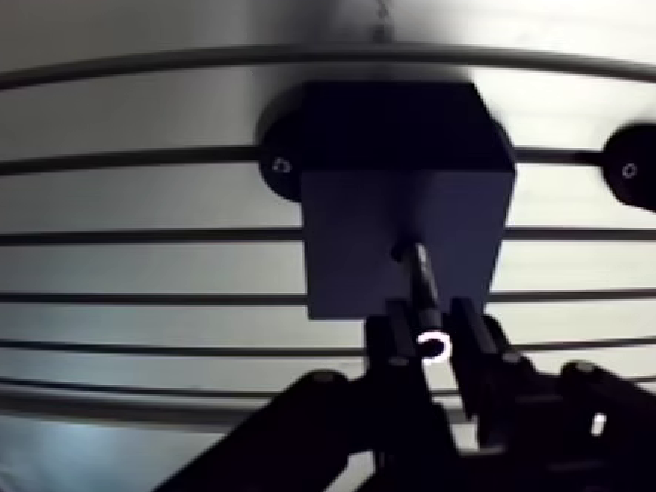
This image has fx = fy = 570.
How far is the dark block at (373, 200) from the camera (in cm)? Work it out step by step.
True span ≈ 7.7 cm
Opposite edges: (293, 200), (511, 200)
Span in pixels = 511 - 293 = 218 px
Distance from the camera = focal length · true span / span in pixels = 570 · 7.7 / 218 = 20.1 cm
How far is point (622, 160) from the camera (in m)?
0.250
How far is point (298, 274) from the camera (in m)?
0.318
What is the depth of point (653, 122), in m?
0.244
